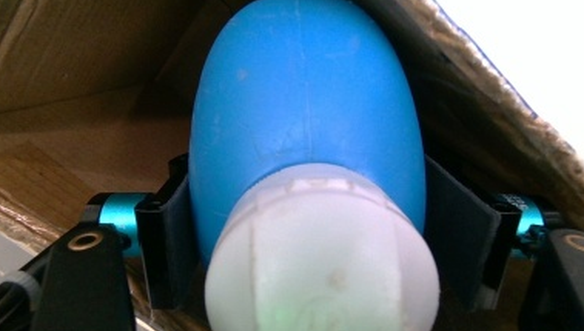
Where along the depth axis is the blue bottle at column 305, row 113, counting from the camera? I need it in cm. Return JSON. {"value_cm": 7.1}
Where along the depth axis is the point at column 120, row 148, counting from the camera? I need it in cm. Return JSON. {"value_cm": 13.4}
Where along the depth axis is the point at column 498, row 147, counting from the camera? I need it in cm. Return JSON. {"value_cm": 9.4}
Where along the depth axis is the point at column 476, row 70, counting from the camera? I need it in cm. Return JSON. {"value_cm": 6.8}
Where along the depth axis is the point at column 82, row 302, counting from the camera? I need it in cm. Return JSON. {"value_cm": 5.3}
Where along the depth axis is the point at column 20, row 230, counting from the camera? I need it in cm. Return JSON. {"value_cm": 7.9}
